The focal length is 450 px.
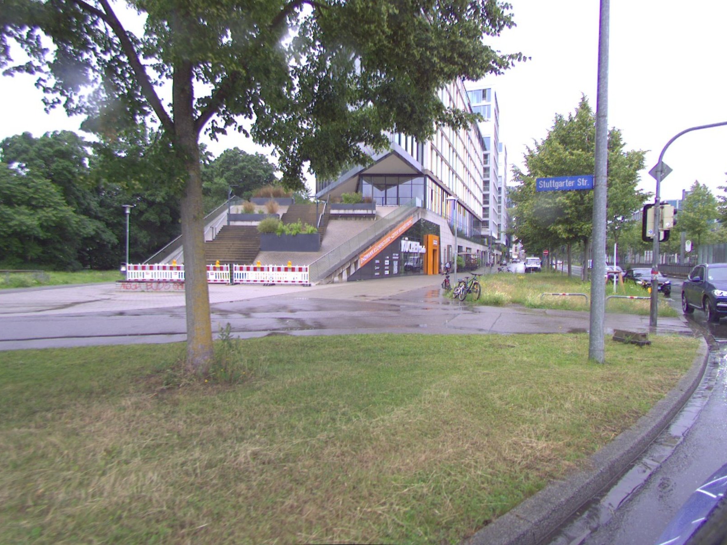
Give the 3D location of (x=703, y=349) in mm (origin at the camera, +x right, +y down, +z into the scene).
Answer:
(5754, 1266, 7868)

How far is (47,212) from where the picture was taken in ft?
113

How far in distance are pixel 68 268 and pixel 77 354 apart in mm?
37033

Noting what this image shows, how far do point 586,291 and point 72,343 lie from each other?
18.1 metres

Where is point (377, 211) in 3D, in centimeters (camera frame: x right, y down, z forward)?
(125, -528, 4066)

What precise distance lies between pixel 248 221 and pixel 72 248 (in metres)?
16.5

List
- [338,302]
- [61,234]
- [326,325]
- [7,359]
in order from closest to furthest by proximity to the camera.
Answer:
[7,359] → [326,325] → [338,302] → [61,234]

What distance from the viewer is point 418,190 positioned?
153 feet

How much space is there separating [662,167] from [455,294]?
8.75m

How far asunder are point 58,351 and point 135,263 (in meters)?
44.5

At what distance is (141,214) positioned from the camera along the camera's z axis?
47836 mm

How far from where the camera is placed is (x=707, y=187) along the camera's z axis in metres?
42.1

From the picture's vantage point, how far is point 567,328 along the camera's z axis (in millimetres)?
10992

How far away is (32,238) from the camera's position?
37351 millimetres

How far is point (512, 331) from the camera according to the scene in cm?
1017

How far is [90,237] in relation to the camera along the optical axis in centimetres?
4233

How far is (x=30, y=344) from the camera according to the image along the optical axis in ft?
25.7

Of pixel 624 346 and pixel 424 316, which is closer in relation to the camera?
pixel 624 346

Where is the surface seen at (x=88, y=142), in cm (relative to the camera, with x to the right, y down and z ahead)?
(-336, -152, 538)

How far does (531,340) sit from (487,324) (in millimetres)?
2123

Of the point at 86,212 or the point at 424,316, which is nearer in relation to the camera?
the point at 424,316

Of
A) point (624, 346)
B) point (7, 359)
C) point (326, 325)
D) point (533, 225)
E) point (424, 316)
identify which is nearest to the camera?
point (7, 359)

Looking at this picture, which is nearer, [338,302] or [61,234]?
[338,302]
